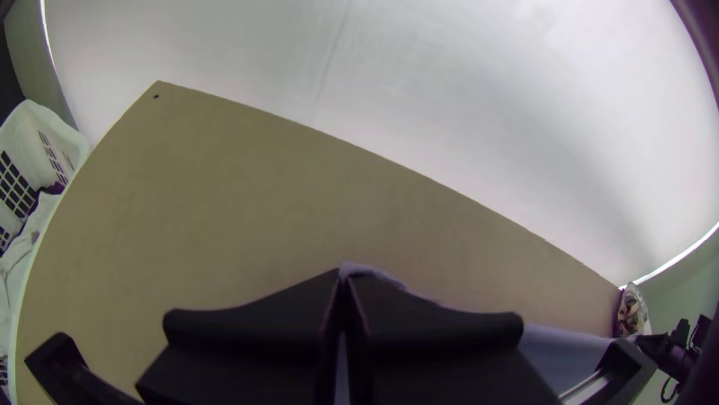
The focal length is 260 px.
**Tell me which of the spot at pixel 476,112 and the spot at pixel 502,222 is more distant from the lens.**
the spot at pixel 502,222

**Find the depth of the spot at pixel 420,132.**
approximately 28cm

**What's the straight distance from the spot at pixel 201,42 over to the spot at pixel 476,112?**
approximately 31cm

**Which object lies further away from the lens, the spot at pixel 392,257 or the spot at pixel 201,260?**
the spot at pixel 392,257

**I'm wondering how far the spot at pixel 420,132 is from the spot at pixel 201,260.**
approximately 25cm

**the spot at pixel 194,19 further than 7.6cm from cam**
yes

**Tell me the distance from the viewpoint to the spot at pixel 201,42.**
approximately 21cm

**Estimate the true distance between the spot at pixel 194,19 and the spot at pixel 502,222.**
approximately 43cm

